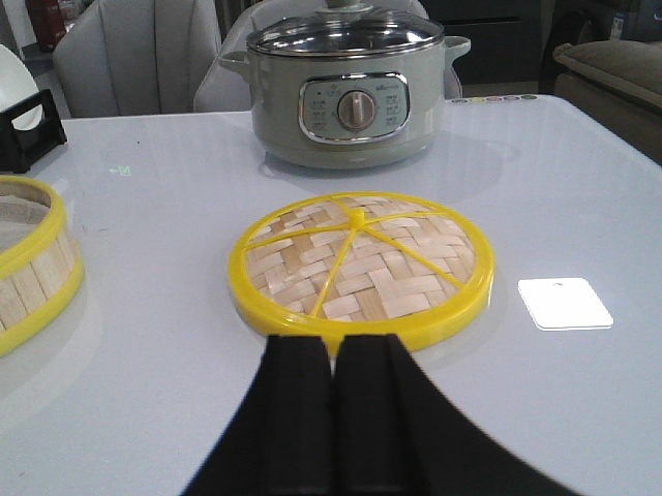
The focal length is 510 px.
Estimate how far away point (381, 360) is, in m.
0.103
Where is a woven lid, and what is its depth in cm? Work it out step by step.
Pixel: (362, 262)
Endpoints: (230, 278), (492, 265)
Apparent size = sqrt((492 - 230)^2 + (278 - 265)^2) = 262 px
Physical size: about 20.7 cm
Distance = focal length * physical size / apparent size = 510 * 20.7 / 262 = 40.3 cm
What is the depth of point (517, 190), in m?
0.553
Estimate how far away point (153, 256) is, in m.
0.472
